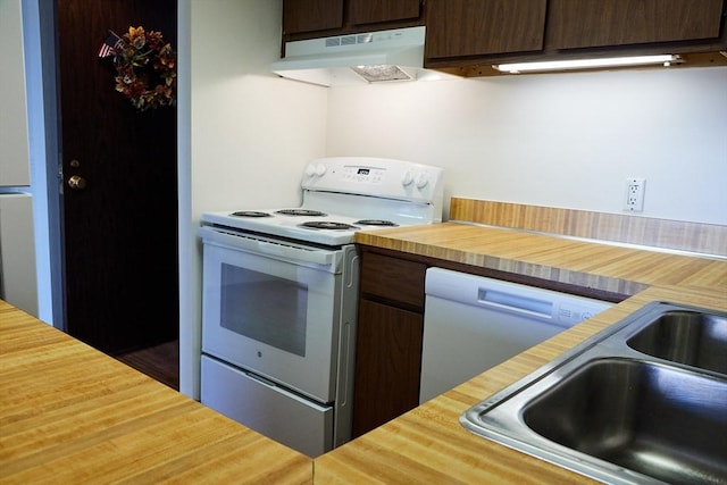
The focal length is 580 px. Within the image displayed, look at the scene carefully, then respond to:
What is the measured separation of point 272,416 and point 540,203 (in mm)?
1327

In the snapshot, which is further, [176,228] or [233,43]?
[176,228]

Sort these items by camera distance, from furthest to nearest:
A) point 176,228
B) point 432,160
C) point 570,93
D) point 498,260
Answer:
point 176,228 → point 432,160 → point 570,93 → point 498,260

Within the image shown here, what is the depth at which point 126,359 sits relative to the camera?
10.6 ft

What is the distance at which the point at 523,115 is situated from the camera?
2275 mm

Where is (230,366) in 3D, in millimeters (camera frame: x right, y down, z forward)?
(-555, 515, 2404)

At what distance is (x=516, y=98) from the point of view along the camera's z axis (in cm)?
229

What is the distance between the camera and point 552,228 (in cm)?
221

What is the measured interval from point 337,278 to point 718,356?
118 cm

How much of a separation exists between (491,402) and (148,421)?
39 cm

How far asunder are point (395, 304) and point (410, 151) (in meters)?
0.91

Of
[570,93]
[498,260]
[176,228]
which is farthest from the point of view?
[176,228]

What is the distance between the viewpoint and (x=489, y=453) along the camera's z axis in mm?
578

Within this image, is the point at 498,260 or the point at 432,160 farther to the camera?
the point at 432,160

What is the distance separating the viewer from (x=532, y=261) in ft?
5.47

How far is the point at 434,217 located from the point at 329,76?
87 centimetres

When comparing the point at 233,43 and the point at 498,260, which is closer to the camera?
the point at 498,260

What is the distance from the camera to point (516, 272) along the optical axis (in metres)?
1.67

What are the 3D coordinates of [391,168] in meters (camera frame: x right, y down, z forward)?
(0.12, -0.32, 2.52)

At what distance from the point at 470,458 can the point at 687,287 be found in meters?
1.11

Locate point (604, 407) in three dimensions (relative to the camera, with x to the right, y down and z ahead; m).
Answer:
(0.36, 0.25, 0.87)

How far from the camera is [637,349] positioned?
3.46ft

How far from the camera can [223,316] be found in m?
2.41
